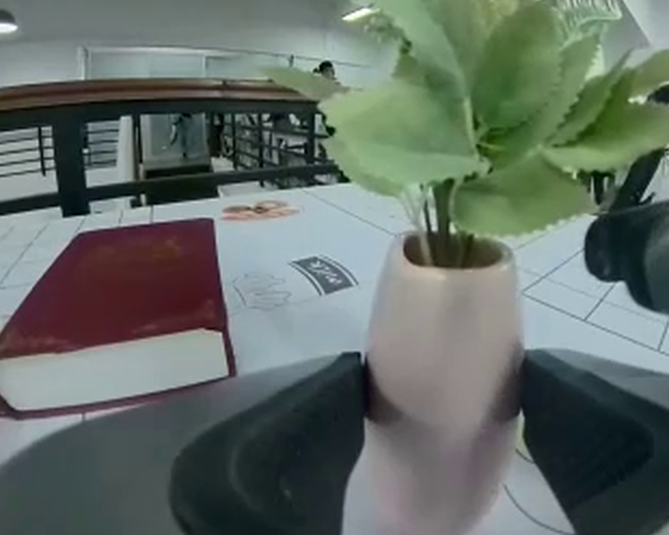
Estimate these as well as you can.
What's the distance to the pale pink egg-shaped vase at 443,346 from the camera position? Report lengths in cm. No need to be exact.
8 centimetres
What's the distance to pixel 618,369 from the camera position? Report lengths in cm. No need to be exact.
6 centimetres
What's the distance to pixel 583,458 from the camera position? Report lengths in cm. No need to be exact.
6 centimetres
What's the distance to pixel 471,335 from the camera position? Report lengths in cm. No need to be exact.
8 centimetres
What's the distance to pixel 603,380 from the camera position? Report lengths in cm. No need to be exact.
6 centimetres
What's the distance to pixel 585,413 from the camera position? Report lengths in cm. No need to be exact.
6 centimetres
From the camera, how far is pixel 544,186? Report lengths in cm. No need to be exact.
6 centimetres
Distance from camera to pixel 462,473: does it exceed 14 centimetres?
No
